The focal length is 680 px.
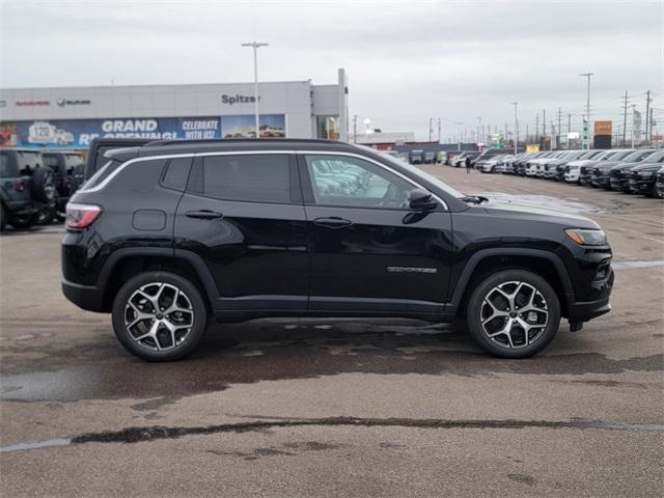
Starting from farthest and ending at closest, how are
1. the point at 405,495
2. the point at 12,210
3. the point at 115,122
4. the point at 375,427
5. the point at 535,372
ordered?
1. the point at 115,122
2. the point at 12,210
3. the point at 535,372
4. the point at 375,427
5. the point at 405,495

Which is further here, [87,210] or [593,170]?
[593,170]

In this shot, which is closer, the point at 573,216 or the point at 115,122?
the point at 573,216

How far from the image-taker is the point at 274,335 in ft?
22.5

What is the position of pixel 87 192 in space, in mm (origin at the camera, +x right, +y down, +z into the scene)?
(-2159, -500, 6043)

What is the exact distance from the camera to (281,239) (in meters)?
5.81

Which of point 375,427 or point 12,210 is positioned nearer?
point 375,427

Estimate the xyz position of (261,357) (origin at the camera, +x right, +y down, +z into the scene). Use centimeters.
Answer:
(-63, 97, 611)

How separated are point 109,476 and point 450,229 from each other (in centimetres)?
329

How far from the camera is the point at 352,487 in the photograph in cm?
370

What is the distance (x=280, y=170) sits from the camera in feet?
19.5

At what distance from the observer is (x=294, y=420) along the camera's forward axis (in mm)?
4641

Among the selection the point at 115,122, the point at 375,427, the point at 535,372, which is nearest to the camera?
the point at 375,427

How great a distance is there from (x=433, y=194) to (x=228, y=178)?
1.78 metres

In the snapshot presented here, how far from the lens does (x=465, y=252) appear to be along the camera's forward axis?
5758 mm

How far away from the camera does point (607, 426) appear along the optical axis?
4.44 m

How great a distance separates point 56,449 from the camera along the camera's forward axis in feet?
13.9

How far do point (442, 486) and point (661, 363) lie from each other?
299 centimetres

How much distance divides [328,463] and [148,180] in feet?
10.3

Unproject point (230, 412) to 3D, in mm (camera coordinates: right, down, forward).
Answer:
(-710, 1146, 4797)

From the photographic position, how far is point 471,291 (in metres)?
5.90

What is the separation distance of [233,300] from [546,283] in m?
2.67

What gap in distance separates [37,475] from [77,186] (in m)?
13.8
